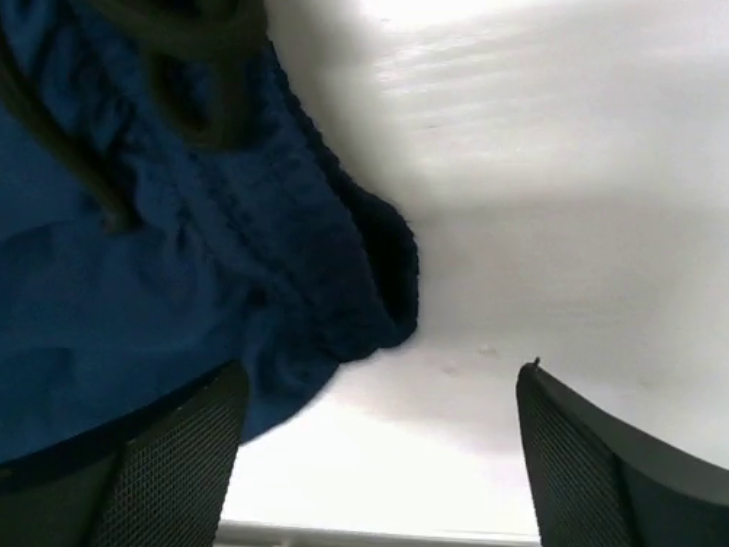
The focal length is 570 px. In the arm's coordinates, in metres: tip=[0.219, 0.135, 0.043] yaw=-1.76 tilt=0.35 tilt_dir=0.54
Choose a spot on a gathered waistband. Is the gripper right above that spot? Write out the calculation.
Gathered waistband: at (273, 229)
Spot straight below the gripper: (406, 308)
Offset right in the image ≈ -0.034 m
Offset up in the image ≈ 0.029 m
Image right, in the arm's axes = (cos(yaw), sin(yaw)) = (cos(-1.76), sin(-1.76)) = (-0.188, -0.982)
Image up, in the arm's axes = (-sin(yaw), cos(yaw)) = (0.982, -0.188)
Move = offset right · image right + offset up · image up = -0.034 · (-0.188, -0.982) + 0.029 · (0.982, -0.188) = (0.035, 0.028) m
New position = tip + move = (0.219, 0.135) + (0.035, 0.028) = (0.254, 0.163) m
Distance to move = √(0.035² + 0.028²) = 0.045 m
Lined up (within 0.02 m)? 0.045 ≥ 0.02, so no
